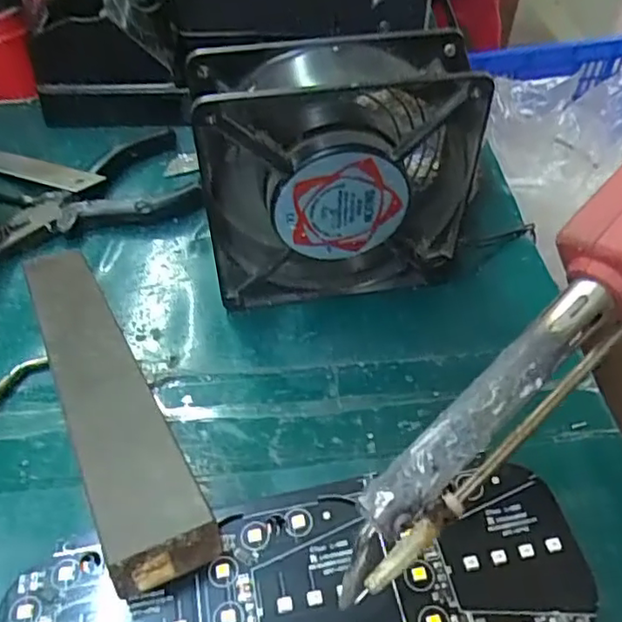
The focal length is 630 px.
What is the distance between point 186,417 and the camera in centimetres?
28.1

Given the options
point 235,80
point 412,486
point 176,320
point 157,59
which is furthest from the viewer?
point 157,59

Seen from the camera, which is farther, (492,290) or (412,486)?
(492,290)

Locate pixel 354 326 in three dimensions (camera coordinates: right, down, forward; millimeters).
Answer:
(22, 8, 317)

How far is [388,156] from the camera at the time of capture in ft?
0.871

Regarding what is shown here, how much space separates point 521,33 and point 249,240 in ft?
7.592

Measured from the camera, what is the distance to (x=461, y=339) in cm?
31.4

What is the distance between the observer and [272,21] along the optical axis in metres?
0.434

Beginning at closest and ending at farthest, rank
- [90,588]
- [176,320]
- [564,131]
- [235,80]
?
[90,588], [235,80], [176,320], [564,131]

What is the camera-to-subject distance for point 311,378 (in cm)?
29.7

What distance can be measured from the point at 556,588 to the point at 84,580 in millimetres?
134

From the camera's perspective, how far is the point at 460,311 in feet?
1.072

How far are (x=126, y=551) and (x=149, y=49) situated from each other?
0.325m

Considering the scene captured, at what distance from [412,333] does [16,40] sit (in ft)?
1.032

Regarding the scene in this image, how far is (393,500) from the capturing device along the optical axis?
0.482 ft

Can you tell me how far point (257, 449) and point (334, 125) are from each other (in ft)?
0.468

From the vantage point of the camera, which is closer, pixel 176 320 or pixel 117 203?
pixel 176 320

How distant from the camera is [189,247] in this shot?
347mm

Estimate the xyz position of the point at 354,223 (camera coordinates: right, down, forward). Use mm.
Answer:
(20, -40, 290)

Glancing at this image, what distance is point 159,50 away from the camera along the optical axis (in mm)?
395

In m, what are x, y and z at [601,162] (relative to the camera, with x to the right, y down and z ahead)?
(0.279, -0.143, 0.603)

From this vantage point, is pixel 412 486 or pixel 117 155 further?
pixel 117 155

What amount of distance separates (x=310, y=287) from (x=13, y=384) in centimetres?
15.0
